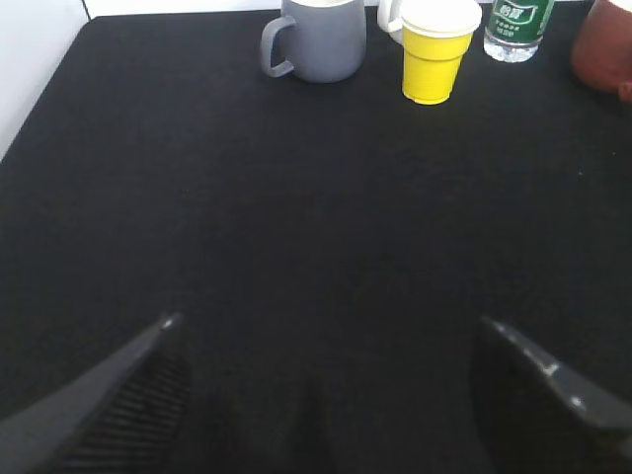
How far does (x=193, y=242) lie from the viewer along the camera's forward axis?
0.35 meters

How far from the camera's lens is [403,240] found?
13.75 inches

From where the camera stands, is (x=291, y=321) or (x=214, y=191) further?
(x=214, y=191)

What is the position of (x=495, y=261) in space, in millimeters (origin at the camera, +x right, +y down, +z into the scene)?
(123, 28, 334)

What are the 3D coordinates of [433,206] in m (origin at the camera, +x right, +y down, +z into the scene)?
(0.089, -0.011, 0.371)

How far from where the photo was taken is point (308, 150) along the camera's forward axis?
16.48 inches

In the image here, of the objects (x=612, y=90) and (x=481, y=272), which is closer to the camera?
(x=481, y=272)

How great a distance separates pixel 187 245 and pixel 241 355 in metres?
0.10

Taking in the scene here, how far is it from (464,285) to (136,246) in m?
0.23

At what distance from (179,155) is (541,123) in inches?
12.60

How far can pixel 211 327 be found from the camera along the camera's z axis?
306mm

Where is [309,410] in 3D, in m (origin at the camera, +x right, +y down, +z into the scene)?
(-0.004, 0.105, 0.270)

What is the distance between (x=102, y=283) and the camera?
331mm

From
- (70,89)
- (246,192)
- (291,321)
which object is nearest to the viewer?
(291,321)

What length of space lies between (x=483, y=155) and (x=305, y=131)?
0.15 metres

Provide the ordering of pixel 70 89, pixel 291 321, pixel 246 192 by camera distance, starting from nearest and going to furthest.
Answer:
pixel 291 321
pixel 246 192
pixel 70 89

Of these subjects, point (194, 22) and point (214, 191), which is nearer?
point (214, 191)

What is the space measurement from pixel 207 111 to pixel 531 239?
30.4cm

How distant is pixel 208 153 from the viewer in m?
0.42

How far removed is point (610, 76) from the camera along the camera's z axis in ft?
1.47

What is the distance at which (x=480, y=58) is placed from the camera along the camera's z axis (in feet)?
1.68

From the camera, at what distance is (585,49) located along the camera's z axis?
0.46m

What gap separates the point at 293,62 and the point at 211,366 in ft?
1.00
